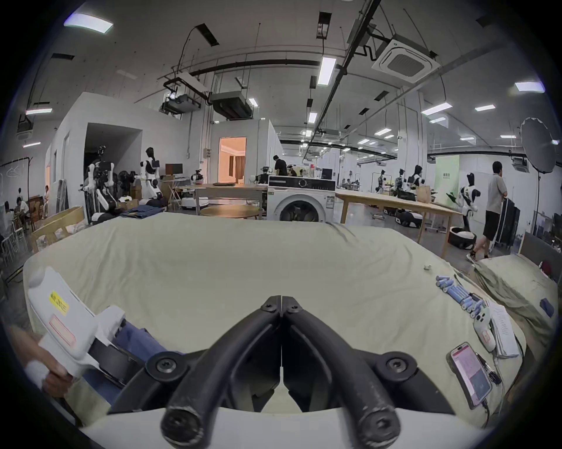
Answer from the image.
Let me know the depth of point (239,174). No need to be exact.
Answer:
260 inches
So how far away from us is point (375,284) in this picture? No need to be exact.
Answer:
16 inches
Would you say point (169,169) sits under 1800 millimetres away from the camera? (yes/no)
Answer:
No
